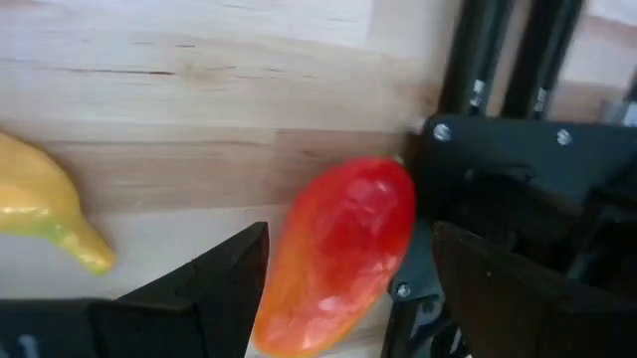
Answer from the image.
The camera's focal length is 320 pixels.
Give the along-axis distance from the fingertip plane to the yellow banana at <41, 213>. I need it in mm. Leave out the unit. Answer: 19
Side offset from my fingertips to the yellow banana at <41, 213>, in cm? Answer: left: 12.3
